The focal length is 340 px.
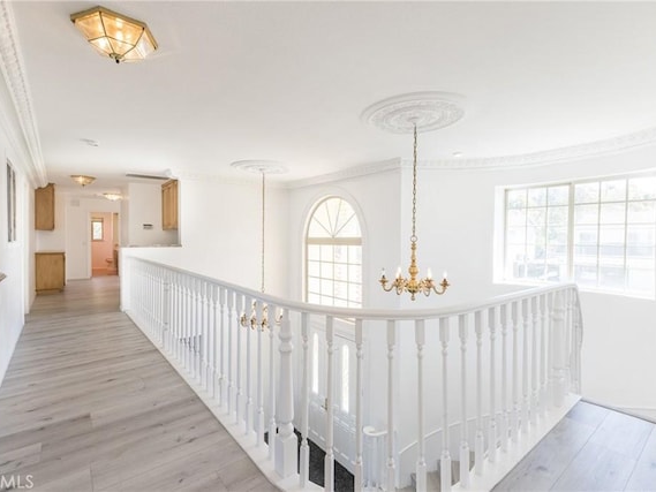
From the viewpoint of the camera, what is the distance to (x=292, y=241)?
690cm

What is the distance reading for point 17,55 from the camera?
1991 mm

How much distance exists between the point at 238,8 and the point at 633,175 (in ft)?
14.2

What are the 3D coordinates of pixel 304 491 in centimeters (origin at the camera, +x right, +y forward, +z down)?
(-11, 158, 115)

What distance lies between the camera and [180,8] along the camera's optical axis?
5.34ft

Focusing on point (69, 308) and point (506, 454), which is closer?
point (506, 454)

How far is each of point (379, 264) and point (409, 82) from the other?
300cm

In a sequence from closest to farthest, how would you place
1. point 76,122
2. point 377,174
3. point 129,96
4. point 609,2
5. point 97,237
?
point 609,2 < point 129,96 < point 76,122 < point 377,174 < point 97,237

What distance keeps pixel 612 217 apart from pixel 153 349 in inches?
210

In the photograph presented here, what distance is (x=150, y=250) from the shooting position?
5521 millimetres

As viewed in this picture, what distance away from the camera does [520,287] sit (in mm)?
4479

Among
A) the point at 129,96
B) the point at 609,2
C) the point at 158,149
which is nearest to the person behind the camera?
the point at 609,2

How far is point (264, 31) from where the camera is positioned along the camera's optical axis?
1818mm

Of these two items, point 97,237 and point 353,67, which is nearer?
point 353,67

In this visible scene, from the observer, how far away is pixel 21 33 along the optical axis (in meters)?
1.79

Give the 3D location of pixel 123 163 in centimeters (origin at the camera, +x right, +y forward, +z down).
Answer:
(-300, 488, -122)

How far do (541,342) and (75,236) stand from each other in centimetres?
1081

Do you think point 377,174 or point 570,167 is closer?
point 570,167

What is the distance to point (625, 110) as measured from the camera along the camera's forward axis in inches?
117

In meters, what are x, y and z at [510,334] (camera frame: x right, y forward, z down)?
(2.34, 4.42, 1.14)

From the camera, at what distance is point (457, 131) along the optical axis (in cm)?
353

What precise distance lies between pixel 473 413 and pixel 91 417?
14.5ft

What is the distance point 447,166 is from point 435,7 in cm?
339
